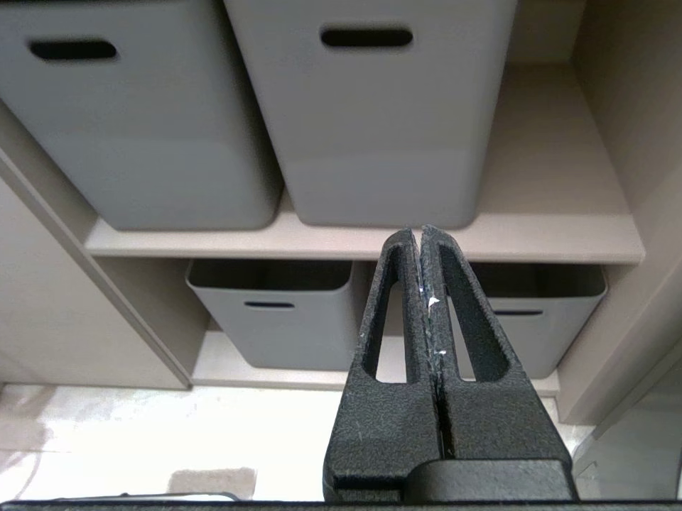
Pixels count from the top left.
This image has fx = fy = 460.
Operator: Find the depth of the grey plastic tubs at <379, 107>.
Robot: 0.442 m
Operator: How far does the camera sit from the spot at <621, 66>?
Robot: 0.613 m
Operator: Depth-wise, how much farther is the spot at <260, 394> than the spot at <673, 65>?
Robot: 0.469 m
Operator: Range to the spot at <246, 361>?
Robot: 0.937 m
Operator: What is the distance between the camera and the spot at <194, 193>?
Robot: 0.567 m
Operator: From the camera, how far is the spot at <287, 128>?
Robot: 0.482 m
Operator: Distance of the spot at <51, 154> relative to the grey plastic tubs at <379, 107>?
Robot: 0.370 m
